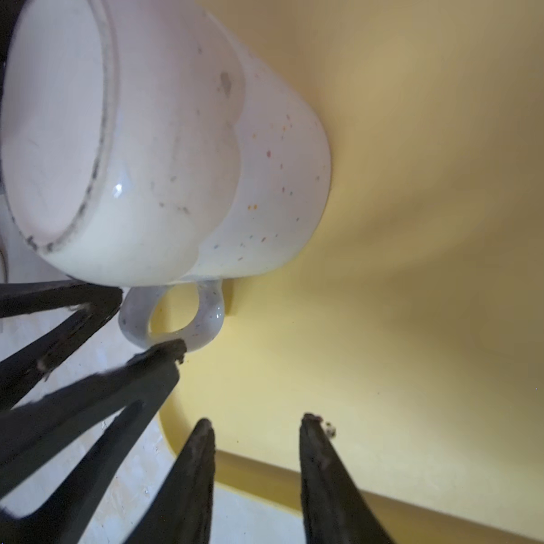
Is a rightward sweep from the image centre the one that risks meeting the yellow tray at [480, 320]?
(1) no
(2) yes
2
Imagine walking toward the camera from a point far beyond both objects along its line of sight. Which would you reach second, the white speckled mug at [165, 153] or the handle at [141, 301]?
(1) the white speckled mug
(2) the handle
1
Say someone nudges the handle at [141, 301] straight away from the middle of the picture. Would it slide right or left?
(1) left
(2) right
1
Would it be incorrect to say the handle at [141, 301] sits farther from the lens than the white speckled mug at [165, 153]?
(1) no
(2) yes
1
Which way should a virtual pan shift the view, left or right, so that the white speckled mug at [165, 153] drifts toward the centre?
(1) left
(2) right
1
